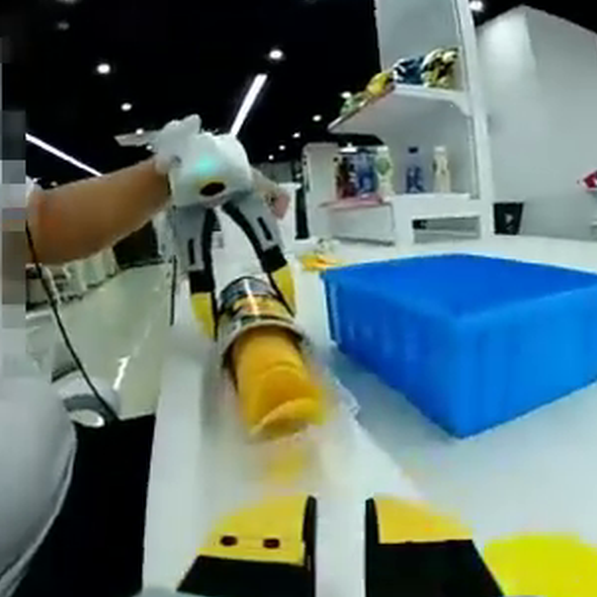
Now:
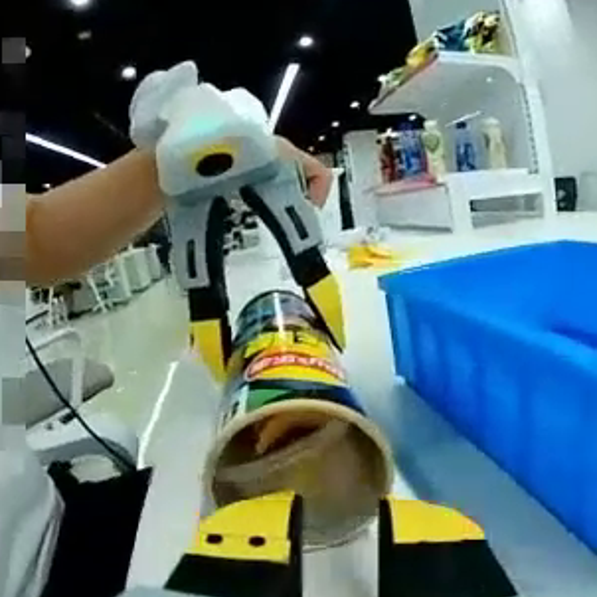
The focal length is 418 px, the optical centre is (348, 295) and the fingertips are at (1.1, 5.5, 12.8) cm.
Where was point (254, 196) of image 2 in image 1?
[234, 209]
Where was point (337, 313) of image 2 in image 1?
[290, 290]
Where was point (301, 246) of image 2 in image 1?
[267, 244]
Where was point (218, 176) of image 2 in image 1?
[213, 196]
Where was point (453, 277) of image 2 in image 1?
[380, 276]
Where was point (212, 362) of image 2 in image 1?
[206, 323]
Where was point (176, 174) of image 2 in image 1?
[185, 193]
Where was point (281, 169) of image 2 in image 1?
[254, 192]
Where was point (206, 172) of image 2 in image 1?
[206, 194]
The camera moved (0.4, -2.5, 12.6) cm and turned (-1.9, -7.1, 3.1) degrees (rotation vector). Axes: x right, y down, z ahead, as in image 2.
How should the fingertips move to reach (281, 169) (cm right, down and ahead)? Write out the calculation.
Same point in image 1: (254, 192)
Lens distortion: too large to triangulate
Depth by eye ≈ 26.8 cm
Right of the camera ≈ -4.5 cm
Down from the camera ≈ -8.5 cm
From the fingertips = (right, down, depth) − fingertips = (-4.5, -8.5, 26.8) − (1.1, 5.5, 12.8) = (-5.6, -14.0, 14.0) cm
Would the fingertips close on that exact spot? no
